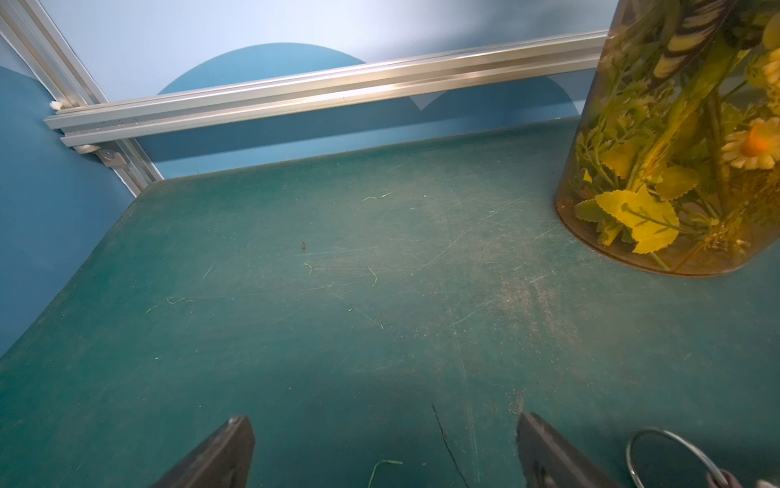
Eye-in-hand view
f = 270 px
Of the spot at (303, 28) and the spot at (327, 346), the spot at (327, 346) is lower.
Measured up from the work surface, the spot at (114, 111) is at 8.9 cm.
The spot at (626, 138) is 7.7 cm above the work surface.
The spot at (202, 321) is 0.0 cm above the work surface.
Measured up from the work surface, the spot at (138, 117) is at 7.8 cm.
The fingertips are 7.1 cm off the work surface.
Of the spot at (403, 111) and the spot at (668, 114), the spot at (403, 111) is lower.
